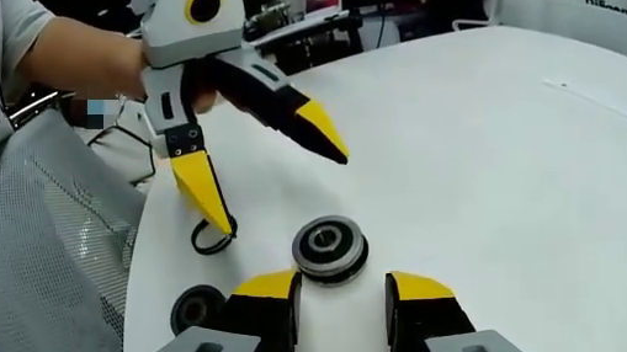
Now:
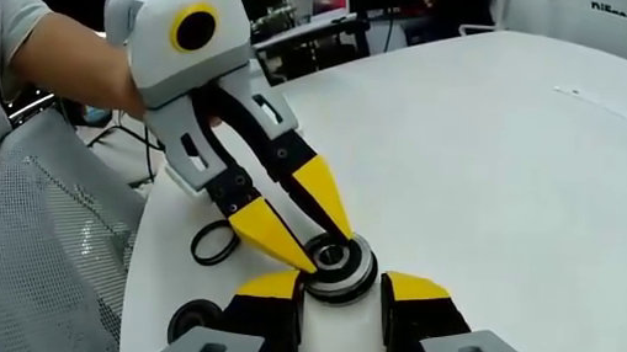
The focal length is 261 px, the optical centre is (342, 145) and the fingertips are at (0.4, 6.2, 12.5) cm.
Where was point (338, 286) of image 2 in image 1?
[330, 266]
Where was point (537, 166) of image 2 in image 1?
[528, 158]
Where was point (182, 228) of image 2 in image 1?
[183, 219]
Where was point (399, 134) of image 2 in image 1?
[392, 128]
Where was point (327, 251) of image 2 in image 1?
[320, 235]
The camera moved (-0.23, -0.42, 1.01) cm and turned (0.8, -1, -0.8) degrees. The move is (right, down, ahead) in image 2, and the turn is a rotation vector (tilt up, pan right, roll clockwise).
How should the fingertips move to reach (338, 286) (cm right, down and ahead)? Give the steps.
Match in image 1: (330, 266)
Lens distortion: too large to triangulate
Depth ≈ 11.3 cm
Right of the camera ≈ -0.2 cm
Down from the camera ≈ 6.8 cm
From the fingertips = (right, down, depth) - fingertips = (-0.2, 6.8, 11.3) - (0.4, 6.2, 12.5) = (-0.6, 0.6, -1.2) cm
Between the fingers? yes
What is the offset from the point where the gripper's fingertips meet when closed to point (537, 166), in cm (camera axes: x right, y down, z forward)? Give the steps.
Match in image 1: (528, 158)
Lens distortion: too large to triangulate
Depth ≈ 17.4 cm
Right of the camera ≈ 16.4 cm
Down from the camera ≈ 1.8 cm
From the fingertips = (right, down, depth) - fingertips = (16.4, 1.8, 17.4) - (0.4, 6.2, 12.5) = (16.0, -4.4, 4.9) cm
Between the fingers? no
